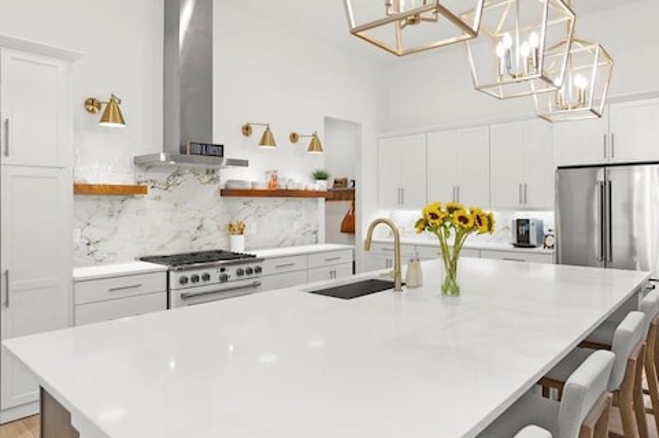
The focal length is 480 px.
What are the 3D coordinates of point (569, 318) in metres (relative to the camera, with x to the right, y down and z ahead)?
(1.03, 0.42, 2.08)

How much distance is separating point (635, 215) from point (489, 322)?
129 inches

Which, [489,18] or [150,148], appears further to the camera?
[489,18]

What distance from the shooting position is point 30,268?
3246mm

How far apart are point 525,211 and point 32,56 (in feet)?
17.0

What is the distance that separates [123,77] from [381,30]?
313cm

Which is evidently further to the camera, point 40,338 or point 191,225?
point 191,225

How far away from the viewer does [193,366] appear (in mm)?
1479

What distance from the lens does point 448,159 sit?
239 inches

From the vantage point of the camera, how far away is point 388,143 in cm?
678

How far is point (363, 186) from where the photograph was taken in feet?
22.1

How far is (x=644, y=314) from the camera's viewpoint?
2.21 m

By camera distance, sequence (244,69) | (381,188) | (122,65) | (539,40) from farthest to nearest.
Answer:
(381,188), (244,69), (122,65), (539,40)

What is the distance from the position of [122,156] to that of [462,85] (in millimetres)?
4367

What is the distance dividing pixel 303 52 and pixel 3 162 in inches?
144

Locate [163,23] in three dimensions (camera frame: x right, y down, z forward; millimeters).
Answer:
(-1552, -1834, 4448)

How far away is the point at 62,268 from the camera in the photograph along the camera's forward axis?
3375 mm

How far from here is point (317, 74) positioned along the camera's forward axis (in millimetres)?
6017

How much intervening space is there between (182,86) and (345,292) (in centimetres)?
268

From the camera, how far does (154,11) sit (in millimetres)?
4378

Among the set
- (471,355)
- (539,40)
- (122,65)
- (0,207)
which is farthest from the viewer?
(122,65)

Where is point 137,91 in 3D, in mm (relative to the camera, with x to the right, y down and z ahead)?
(-1714, -1150, 4279)

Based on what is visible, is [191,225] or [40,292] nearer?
[40,292]
